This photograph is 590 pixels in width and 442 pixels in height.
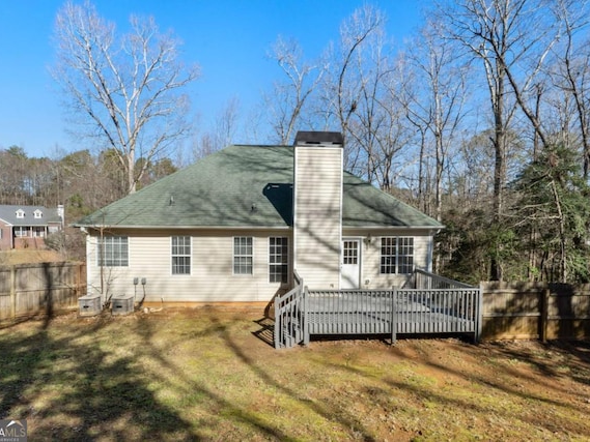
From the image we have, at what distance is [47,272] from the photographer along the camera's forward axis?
970 centimetres

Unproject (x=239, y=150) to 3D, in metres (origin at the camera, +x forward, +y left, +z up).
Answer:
(14.05, 2.44, 3.06)

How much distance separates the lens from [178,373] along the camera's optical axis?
6111mm

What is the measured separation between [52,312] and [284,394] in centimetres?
847

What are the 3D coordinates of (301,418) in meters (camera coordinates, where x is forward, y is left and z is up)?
(4.74, -0.09, -2.90)

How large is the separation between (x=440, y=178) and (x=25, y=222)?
155ft

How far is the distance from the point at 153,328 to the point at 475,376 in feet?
25.0

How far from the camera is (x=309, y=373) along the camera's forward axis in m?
6.27

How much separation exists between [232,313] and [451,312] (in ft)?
20.4

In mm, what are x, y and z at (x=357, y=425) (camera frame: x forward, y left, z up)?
(4597, -881, -2912)

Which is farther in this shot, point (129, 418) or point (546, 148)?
point (546, 148)

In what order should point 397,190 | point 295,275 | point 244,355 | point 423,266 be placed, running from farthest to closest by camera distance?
point 397,190, point 423,266, point 295,275, point 244,355

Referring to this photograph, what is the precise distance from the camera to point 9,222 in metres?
39.2

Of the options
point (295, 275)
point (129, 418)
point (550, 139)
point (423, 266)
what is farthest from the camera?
point (550, 139)

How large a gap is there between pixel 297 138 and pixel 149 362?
713 cm

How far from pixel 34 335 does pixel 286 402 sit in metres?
6.81

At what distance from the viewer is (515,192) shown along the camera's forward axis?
36.1 feet

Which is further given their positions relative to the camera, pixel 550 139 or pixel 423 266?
pixel 550 139

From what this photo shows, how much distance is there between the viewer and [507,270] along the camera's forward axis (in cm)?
1158

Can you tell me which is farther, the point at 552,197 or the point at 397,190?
the point at 397,190

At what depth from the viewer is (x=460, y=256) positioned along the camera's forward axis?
13.3 meters

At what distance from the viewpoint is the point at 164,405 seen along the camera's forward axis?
196 inches

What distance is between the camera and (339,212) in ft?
32.9
